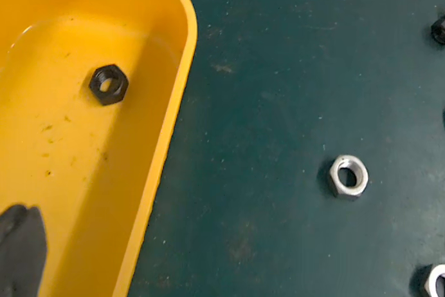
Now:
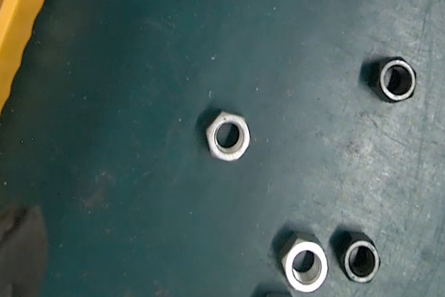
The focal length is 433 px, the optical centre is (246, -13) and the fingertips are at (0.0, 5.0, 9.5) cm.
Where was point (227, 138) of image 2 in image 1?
[347, 180]
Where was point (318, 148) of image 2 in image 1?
[427, 185]
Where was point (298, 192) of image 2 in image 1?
[420, 227]
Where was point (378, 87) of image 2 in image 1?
out of view
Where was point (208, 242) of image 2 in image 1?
[351, 283]
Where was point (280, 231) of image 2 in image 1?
[414, 267]
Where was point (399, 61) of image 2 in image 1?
out of view
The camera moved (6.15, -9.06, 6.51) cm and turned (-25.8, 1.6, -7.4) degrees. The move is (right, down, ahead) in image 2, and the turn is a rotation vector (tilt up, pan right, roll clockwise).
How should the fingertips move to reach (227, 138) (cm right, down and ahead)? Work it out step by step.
In image 1: (347, 180)
Lens distortion: small
Corrected for the turn = (347, 180) rotated by (25.8, -1.6, 7.4) degrees = (314, -17)
Disparity in y = -17 − 138 = -155 px
Pixels from centre = -17 − (-13) = -4 px
Depth = (focal length × move down − pixels from centre × move ahead) ÷ disparity = (433 × (-9.06) − (-4) × 6.51) ÷ (-155) = (-3922.98 − (-26.04)) ÷ (-155) = -3896.94 ÷ (-155) = 25.1 cm
Right of the camera ≈ -1.1 cm
Down from the camera ≈ 8.2 cm
Offset = (right, down, depth) − fingertips = (-1.1, 8.2, 25.1) − (0.0, 5.0, 9.5) = (-1.1, 3.2, 15.6) cm
Is that point where the fingertips would close? no
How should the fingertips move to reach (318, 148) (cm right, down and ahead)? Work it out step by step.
In image 1: (427, 185)
Lens distortion: small
Corrected for the turn = (427, 185) rotated by (25.8, -1.6, 7.4) degrees = (384, -5)
Disparity in y = -5 − 148 = -153 px
Pixels from centre = -5 − (-13) = 8 px
Depth = (focal length × move down − pixels from centre × move ahead) ÷ disparity = (433 × (-9.06) − 8 × 6.51) ÷ (-153) = (-3922.98 − 52.08) ÷ (-153) = -3975.06 ÷ (-153) = 26.0 cm
Right of the camera ≈ 4.3 cm
Down from the camera ≈ 9.0 cm
Offset = (right, down, depth) − fingertips = (4.3, 9.0, 26.0) − (0.0, 5.0, 9.5) = (4.3, 4.0, 16.5) cm
Is that point where the fingertips would close? no
